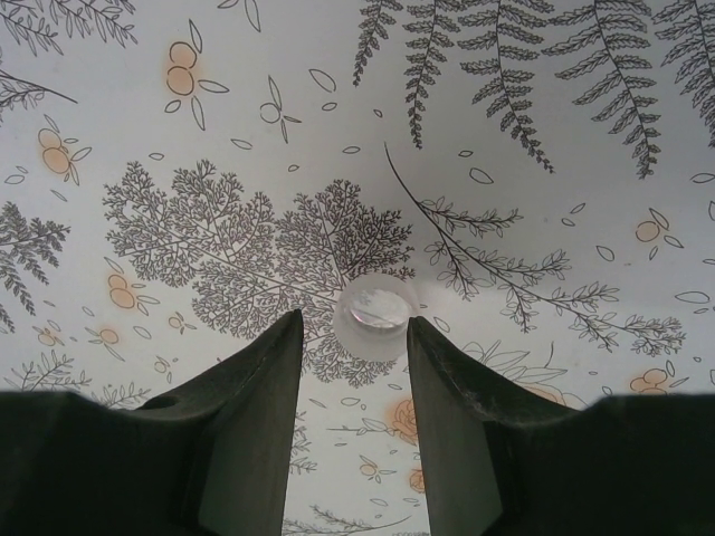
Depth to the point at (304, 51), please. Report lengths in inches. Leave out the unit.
5.3

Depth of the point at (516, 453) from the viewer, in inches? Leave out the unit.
2.0

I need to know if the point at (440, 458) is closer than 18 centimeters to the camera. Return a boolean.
True

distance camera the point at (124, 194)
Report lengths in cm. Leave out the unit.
16.6

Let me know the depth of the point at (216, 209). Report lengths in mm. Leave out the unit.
163

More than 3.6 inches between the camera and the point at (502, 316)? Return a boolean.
True

